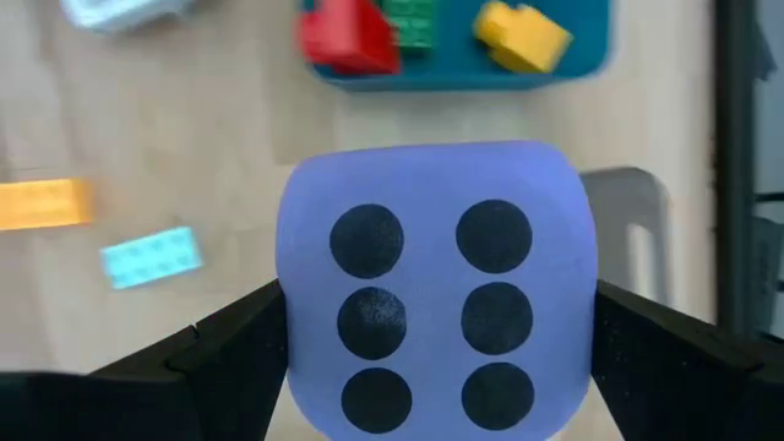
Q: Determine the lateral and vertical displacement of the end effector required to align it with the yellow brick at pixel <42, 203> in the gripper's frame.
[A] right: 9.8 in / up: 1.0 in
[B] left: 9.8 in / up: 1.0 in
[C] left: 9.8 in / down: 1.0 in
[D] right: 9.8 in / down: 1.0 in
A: C
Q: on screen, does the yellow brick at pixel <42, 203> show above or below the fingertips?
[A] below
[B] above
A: B
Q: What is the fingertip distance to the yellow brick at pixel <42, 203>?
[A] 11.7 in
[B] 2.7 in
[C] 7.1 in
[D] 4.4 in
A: A
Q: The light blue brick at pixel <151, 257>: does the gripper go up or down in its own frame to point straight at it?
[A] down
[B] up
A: A
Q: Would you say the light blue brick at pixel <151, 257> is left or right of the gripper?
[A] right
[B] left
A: B
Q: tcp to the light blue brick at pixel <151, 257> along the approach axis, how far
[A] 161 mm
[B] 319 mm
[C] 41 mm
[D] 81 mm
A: A
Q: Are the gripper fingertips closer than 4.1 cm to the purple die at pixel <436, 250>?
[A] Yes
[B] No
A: A
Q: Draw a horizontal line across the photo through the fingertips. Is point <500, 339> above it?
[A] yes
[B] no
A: B
